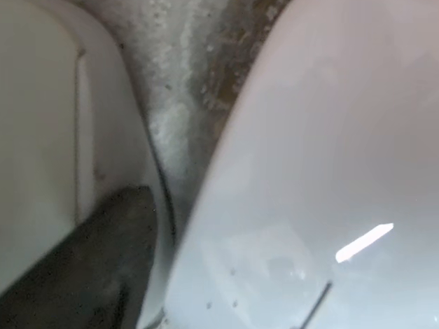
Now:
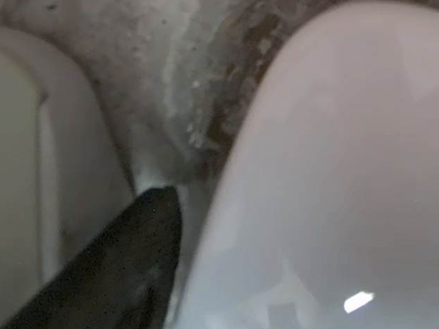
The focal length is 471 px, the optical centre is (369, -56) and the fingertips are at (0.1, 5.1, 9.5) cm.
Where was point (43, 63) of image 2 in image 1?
[79, 24]
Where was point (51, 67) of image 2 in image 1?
[86, 28]
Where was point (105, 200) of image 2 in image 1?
[130, 151]
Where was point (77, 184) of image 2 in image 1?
[107, 133]
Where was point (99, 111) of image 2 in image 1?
[125, 72]
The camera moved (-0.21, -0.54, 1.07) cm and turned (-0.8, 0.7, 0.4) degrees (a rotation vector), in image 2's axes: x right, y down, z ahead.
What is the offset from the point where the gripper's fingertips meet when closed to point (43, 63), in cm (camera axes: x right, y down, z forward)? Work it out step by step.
In image 1: (79, 24)
Lens distortion: small
Corrected for the turn = (79, 24) rotated by (0.8, -0.7, -0.4) degrees = (72, 20)
Parallax in y = 20 - 63 = -43 px
Pixels from centre = 20 - (-56) = 76 px
Depth = (focal length * move down - pixels from centre * move ahead) / parallax = (471 * (-0.54) - 76 * 1.07) / (-43) = (-254.34 - 81.32) / (-43) = -335.66 / (-43) = 7.8 cm
Right of the camera ≈ -5.4 cm
Down from the camera ≈ 1.8 cm
From the fingertips = (right, down, depth) - fingertips = (-5.4, 1.8, 7.8) - (0.1, 5.1, 9.5) = (-5.5, -3.3, -1.7) cm
Between the fingers? no
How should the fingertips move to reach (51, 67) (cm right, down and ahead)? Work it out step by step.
In image 1: (86, 28)
Lens distortion: small
Corrected for the turn = (86, 28) rotated by (0.8, -0.7, -0.4) degrees = (79, 24)
Parallax in y = 24 - 67 = -43 px
Pixels from centre = 24 - (-56) = 80 px
Depth = (focal length * move down - pixels from centre * move ahead) / parallax = (471 * (-0.54) - 80 * 1.07) / (-43) = (-254.34 - 85.6) / (-43) = -339.94 / (-43) = 7.9 cm
Right of the camera ≈ -5.3 cm
Down from the camera ≈ 1.9 cm
From the fingertips = (right, down, depth) - fingertips = (-5.3, 1.9, 7.9) - (0.1, 5.1, 9.5) = (-5.4, -3.2, -1.6) cm
Between the fingers? no
